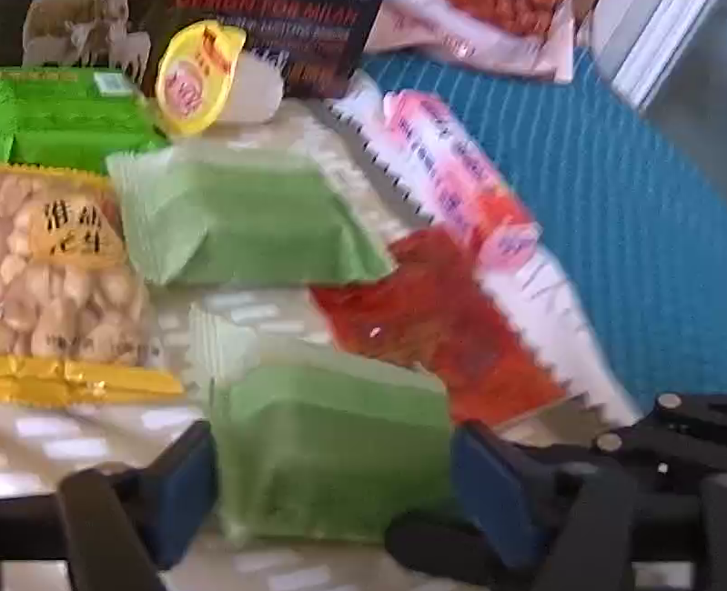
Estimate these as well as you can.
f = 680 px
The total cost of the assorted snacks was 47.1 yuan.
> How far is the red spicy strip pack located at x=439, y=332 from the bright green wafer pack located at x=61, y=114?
15.7 cm
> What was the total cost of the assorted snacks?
47.1 yuan.
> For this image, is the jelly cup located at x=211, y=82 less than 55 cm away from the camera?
yep
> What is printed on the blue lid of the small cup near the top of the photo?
The lid is yellow, not blue.
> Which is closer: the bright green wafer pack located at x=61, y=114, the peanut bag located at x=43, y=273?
the peanut bag
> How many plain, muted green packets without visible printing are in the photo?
There are two plain, muted green packets.
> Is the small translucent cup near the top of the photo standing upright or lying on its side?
Lying on its side.
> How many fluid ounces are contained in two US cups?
16 US fluid ounces.
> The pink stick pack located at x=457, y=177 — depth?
30.5 cm
